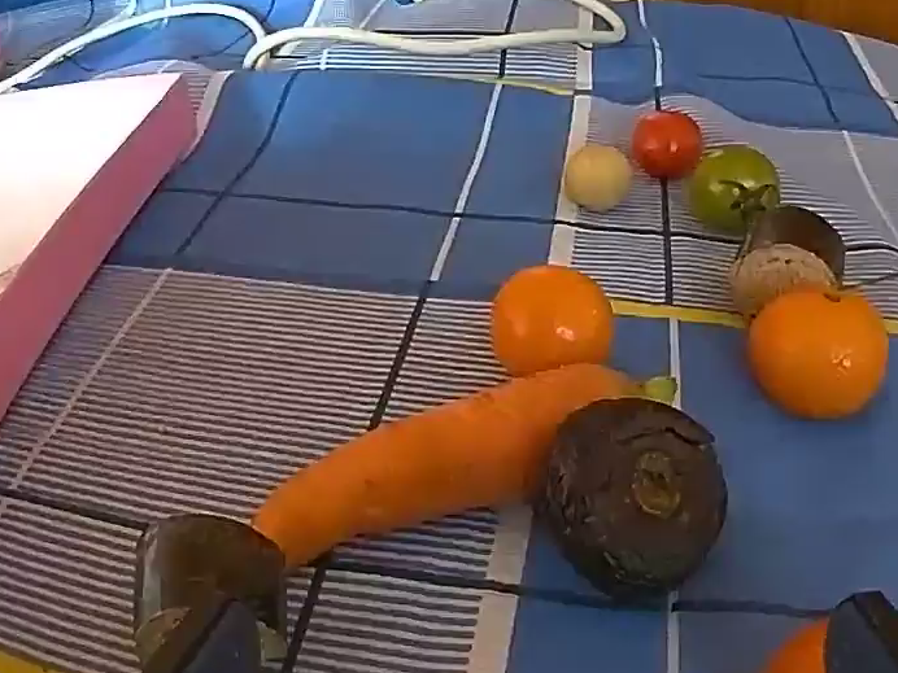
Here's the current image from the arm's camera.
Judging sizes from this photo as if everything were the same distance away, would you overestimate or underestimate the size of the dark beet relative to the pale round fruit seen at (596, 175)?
overestimate
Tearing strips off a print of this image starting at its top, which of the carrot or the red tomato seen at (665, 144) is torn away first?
the red tomato
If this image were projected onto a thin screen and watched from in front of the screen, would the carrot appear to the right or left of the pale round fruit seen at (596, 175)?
left
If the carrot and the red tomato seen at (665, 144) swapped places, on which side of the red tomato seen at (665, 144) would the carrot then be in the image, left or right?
right
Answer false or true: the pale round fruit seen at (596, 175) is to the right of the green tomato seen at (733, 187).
false
